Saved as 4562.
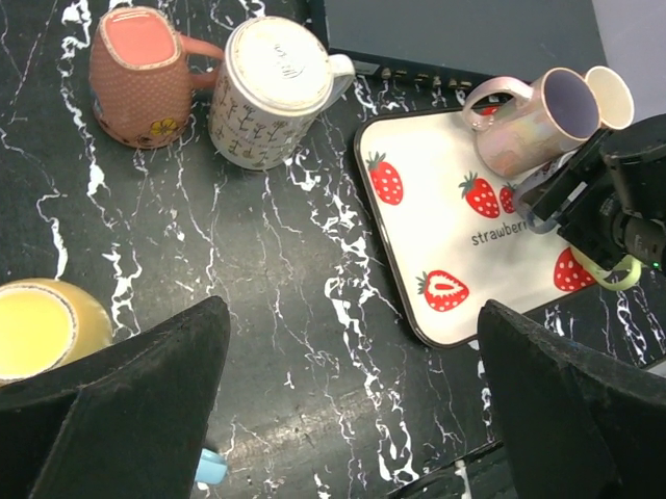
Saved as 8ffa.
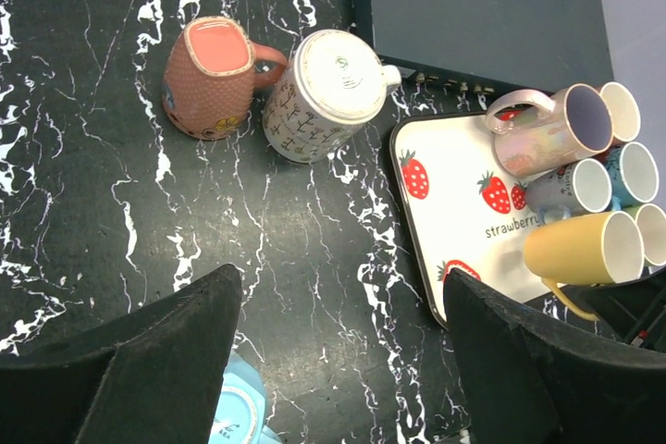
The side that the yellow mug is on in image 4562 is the left.
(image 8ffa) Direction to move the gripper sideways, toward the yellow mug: right.
